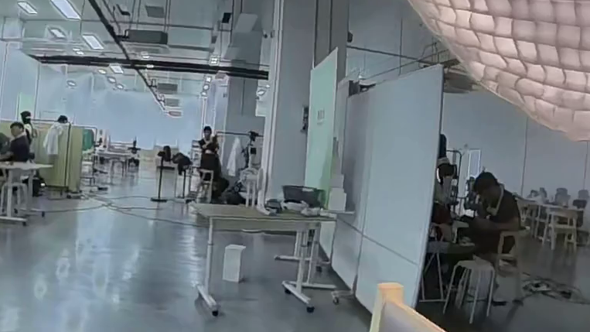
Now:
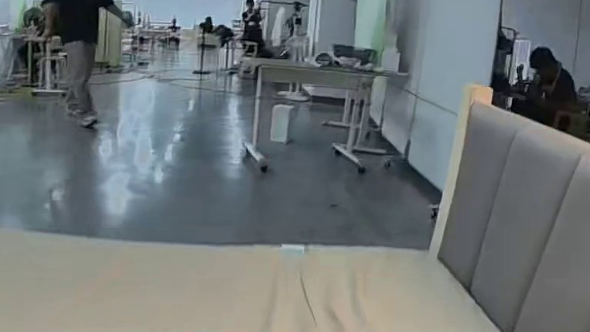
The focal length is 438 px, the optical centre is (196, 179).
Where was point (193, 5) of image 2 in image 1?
[153, 125]
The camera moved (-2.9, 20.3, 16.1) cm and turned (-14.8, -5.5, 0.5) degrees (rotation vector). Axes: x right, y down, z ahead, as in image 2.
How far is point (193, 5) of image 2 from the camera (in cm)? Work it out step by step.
In image 1: (153, 125)
Lens distortion: too large to triangulate
Depth by eye: about 662.9 cm
